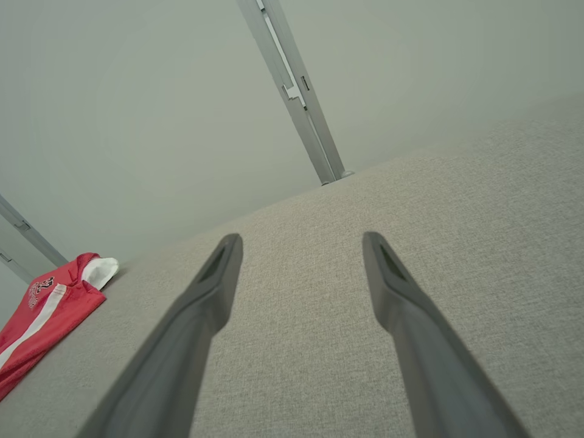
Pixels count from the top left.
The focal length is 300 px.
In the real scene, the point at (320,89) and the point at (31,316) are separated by 668 mm, point to point.
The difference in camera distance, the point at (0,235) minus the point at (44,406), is 513 mm.
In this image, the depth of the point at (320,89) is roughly 619 mm.
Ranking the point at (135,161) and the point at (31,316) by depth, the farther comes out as the point at (135,161).
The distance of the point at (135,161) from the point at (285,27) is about 475 mm.
